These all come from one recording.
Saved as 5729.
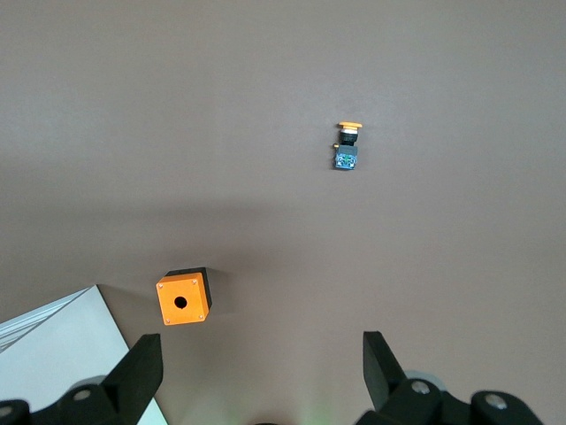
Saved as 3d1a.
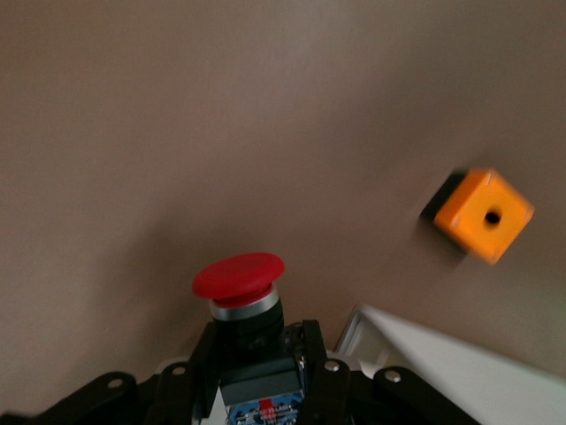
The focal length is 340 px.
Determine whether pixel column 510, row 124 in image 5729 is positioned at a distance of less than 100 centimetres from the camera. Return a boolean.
true
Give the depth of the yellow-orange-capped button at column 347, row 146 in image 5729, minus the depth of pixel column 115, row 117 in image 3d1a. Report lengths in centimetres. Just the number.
20.7
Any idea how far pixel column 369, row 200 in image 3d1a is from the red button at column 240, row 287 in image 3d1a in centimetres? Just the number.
31.6
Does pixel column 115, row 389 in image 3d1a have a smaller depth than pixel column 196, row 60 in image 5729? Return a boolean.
true
